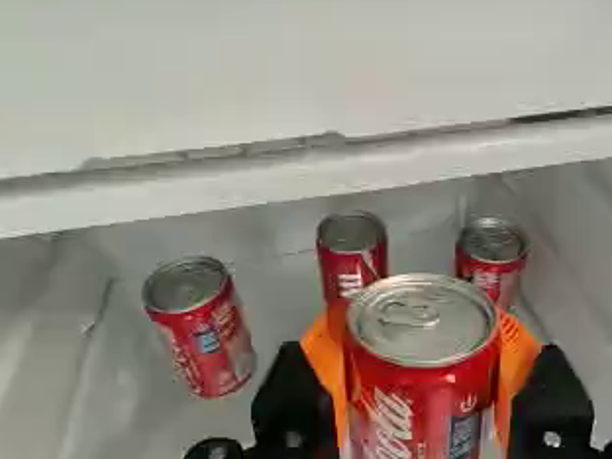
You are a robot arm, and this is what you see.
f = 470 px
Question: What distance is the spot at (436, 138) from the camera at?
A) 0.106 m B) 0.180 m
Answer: B)

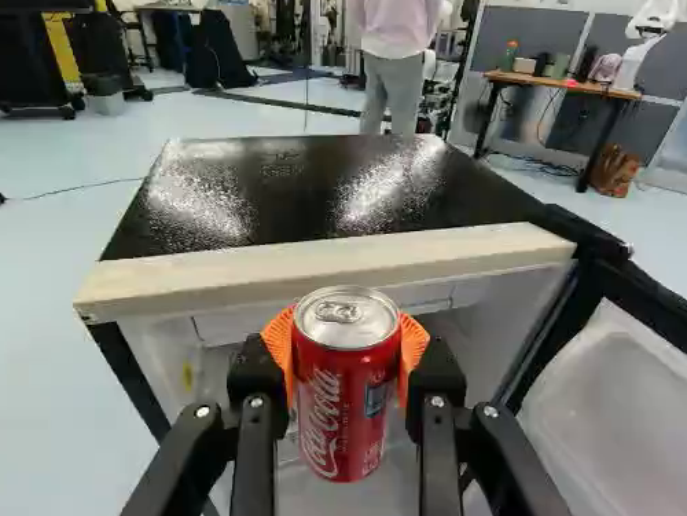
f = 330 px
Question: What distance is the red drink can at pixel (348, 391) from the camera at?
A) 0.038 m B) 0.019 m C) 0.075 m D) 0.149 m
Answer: D)

